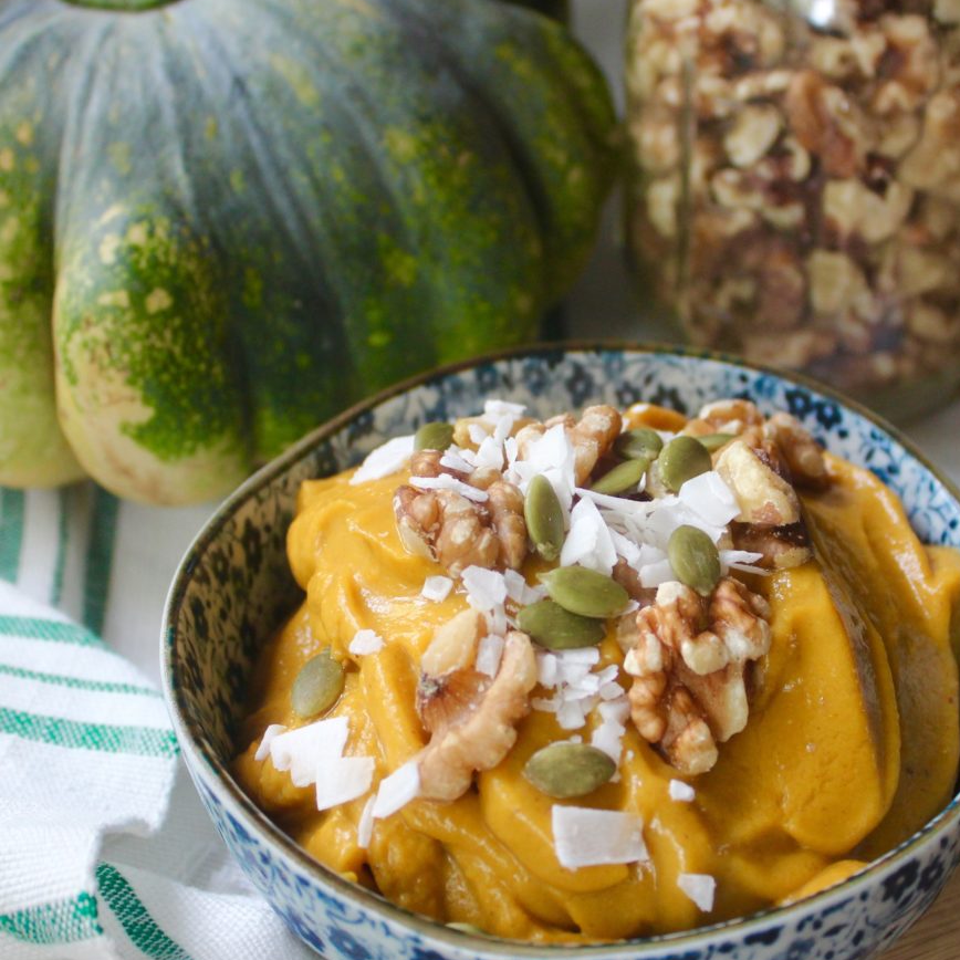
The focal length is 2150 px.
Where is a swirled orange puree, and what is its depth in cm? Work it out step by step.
Position in the image: (744, 811)
Edges: (240, 754), (953, 715)
Apparent size = √((953 - 240)² + (754 - 715)²) = 714 px
Physical size ≈ 10.3 cm
Depth = focal length · physical size / apparent size = 2150 · 10.3 / 714 = 31.0 cm
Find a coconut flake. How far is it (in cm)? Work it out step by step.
Position in the image: (596, 837)
Edges: (552, 832), (645, 843)
Apparent size = √((645 - 552)² + (843 - 832)²) = 94 px
Physical size ≈ 1.3 cm
Depth = focal length · physical size / apparent size = 2150 · 1.3 / 94 = 29.7 cm
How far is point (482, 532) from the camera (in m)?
0.313
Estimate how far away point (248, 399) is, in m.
0.422
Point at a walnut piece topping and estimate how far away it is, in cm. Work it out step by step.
Position in the image: (695, 668)
Edges: (671, 763), (726, 577)
Apparent size = √((726 - 671)² + (763 - 577)²) = 194 px
Physical size ≈ 2.7 cm
Depth = focal length · physical size / apparent size = 2150 · 2.7 / 194 = 29.9 cm
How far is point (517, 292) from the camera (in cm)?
43.9
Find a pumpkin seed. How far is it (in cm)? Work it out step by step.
Position in the image: (569, 769)
Edges: (521, 772), (615, 767)
Apparent size = √((615 - 521)² + (772 - 767)²) = 94 px
Physical size ≈ 1.3 cm
Depth = focal length · physical size / apparent size = 2150 · 1.3 / 94 = 29.7 cm
